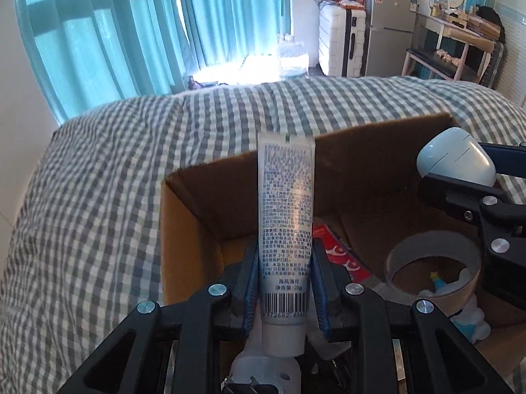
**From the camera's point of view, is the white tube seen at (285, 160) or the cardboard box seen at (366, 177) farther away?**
The cardboard box is more distant.

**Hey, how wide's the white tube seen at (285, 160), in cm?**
Roughly 2.4 centimetres.

